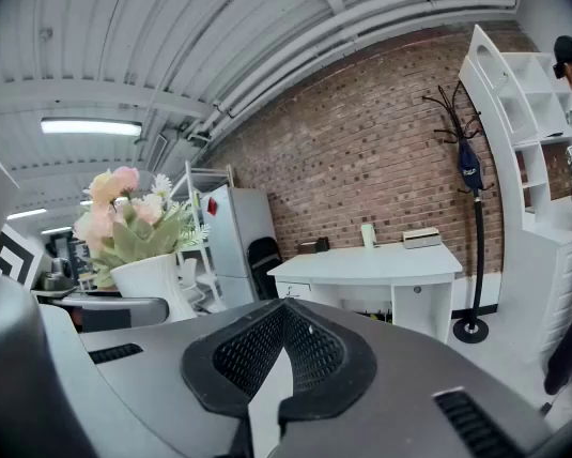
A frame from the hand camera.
Guess how far the table near (373,264) is from the lens. (Unit: metres) Use a full sentence. Answer: In this image, the depth of the table near (373,264) is roughly 0.90 m.
Looking at this photo, what's the depth of pixel (372,293), in metres? Use a full sentence. Answer: Pixel (372,293) has a depth from the camera of 1.26 m.
From where this photo was taken, how far away is pixel (320,241), in metres? Use a full sentence. Answer: In camera coordinates, pixel (320,241) has a depth of 1.47 m.
how far is it pixel (380,254) to pixel (250,140)
(Unit: metres) Use a full sentence. Answer: The actual distance between pixel (380,254) and pixel (250,140) is close to 1.88 m.
